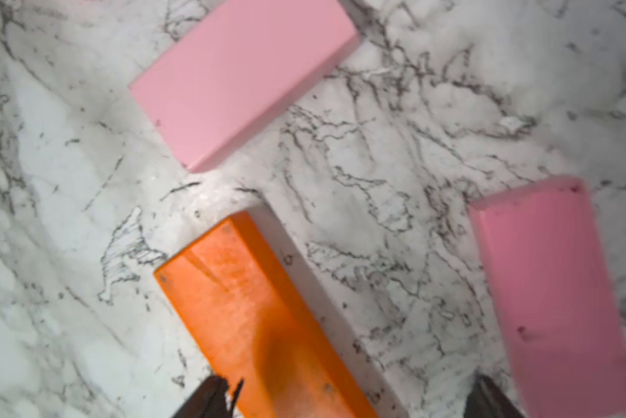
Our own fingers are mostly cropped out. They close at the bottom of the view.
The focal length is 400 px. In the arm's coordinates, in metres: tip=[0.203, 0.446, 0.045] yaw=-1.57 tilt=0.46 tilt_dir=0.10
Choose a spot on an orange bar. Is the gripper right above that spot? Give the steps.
Orange bar: at (281, 375)
Where the gripper would land: (359, 352)
Gap right in the image ≈ -0.022 m
Gap up in the image ≈ -0.001 m
Image right, in the arm's axes = (cos(yaw), sin(yaw)) = (cos(-1.57), sin(-1.57)) = (0.001, -1.000)
Image up, in the arm's axes = (-sin(yaw), cos(yaw)) = (1.000, 0.001)
Move = gap right × image right + gap up × image up = -0.022 × (0.001, -1.000) + (-0.001) × (1.000, 0.001) = (-0.001, 0.022) m
Goal = tip + move = (0.203, 0.446) + (-0.001, 0.022) = (0.202, 0.468) m
Distance to move = √((-0.001)² + 0.022²) = 0.022 m
Lined up (within 0.02 m)? 0.022 ≥ 0.02, so no
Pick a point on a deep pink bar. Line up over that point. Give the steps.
Deep pink bar: at (555, 300)
Where the gripper would land: (359, 352)
Gap right in the image ≈ 0.053 m
Gap up in the image ≈ 0.021 m
Image right, in the arm's axes = (cos(yaw), sin(yaw)) = (cos(-1.57), sin(-1.57)) = (0.001, -1.000)
Image up, in the arm's axes = (-sin(yaw), cos(yaw)) = (1.000, 0.001)
Move = gap right × image right + gap up × image up = 0.053 × (0.001, -1.000) + 0.021 × (1.000, 0.001) = (0.021, -0.053) m
Goal = tip + move = (0.203, 0.446) + (0.021, -0.053) = (0.224, 0.393) m
Distance to move = √(0.021² + (-0.053)²) = 0.057 m
Lined up to begin with (within 0.02 m)? 0.057 ≥ 0.02, so no
